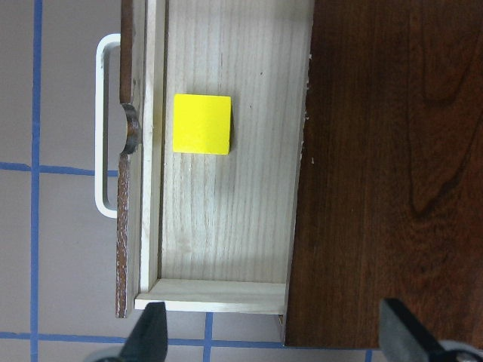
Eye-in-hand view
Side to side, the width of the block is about 4.7 cm.
